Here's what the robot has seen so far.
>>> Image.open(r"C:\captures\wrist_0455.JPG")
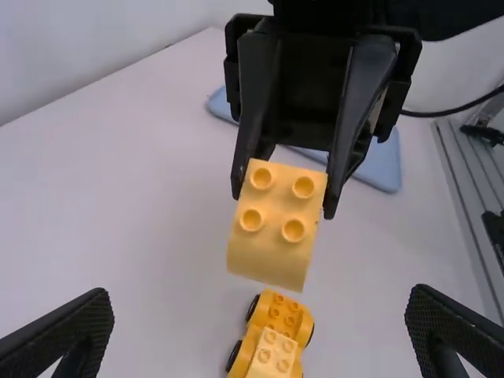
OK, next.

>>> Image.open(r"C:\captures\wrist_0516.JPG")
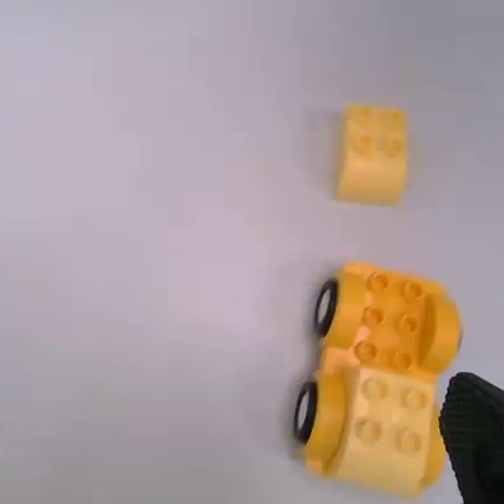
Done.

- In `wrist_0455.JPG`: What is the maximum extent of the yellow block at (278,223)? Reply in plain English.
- It's about 0.046 meters long.
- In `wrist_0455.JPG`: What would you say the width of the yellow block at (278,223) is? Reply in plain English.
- Just about 0.030 meters.
